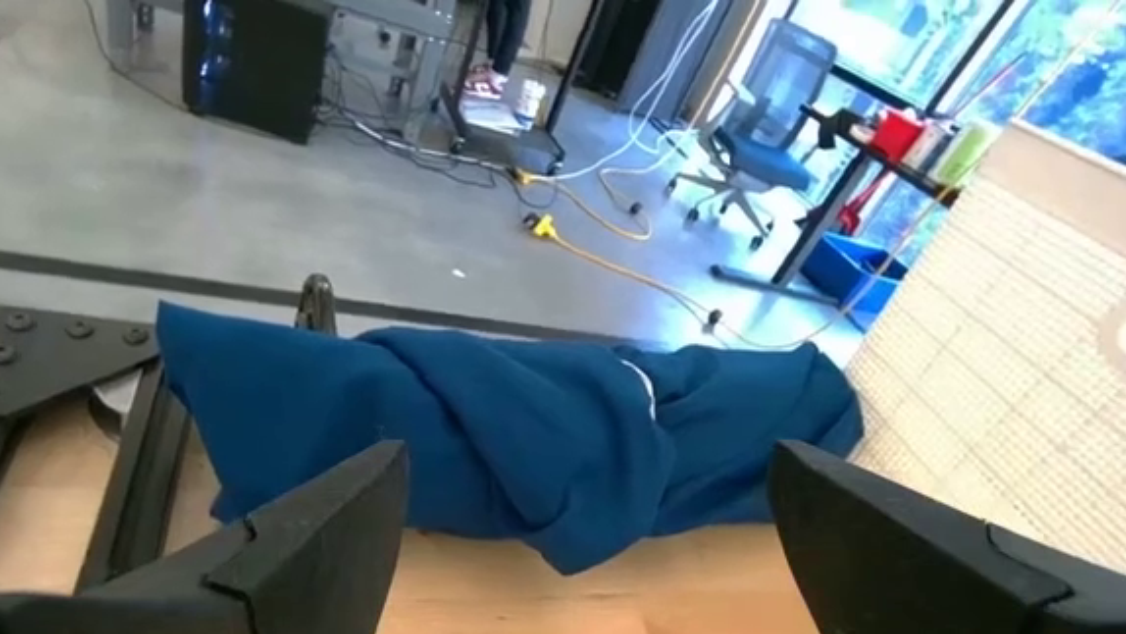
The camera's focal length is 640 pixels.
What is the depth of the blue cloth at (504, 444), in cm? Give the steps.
True size ≈ 7.7 cm
Opposite edges: (499, 538), (511, 340)
Size in the image = √((511 - 499)² + (538 - 340)²) = 198 px
Distance from the camera = focal length · true size / size in the image = 640 · 7.7 / 198 = 24.9 cm
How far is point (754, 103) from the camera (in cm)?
353.1
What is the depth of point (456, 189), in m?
2.615
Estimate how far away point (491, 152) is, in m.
2.956
